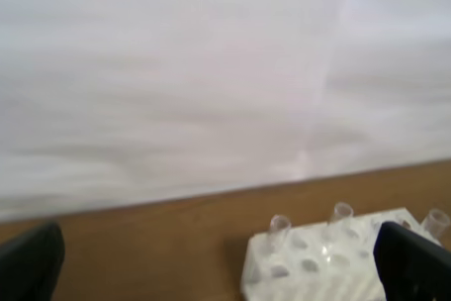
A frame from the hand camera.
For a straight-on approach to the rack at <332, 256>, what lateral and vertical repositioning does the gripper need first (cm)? Correction is 9.5 centimetres to the right and 15.8 centimetres down.
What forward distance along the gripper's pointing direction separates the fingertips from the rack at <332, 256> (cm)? I'd say 13.6 centimetres.
